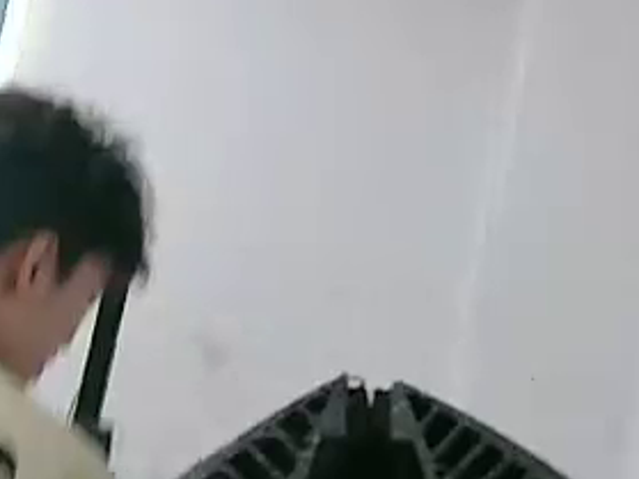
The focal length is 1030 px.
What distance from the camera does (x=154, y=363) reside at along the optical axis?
169.4cm

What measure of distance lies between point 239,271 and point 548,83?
0.57 meters

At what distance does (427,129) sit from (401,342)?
1.127 feet

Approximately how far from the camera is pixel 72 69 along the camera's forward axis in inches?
69.84

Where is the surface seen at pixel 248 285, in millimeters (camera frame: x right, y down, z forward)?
(-111, 73, 1683)

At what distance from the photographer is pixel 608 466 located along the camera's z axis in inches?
55.31

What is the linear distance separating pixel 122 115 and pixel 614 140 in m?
0.80

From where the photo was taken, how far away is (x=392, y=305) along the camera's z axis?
1635mm

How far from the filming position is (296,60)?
1.71m

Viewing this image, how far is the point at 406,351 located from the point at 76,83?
0.69m

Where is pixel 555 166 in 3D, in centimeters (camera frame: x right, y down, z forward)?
(34.4, -10.8, 148.7)

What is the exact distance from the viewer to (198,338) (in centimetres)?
168.7

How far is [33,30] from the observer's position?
1790 mm

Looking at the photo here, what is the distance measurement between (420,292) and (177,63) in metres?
0.55

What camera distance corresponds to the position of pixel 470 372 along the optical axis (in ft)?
4.85

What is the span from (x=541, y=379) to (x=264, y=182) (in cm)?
55.5

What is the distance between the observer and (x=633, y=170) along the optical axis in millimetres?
1454

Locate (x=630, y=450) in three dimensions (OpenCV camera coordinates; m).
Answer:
(0.435, 0.298, 1.407)
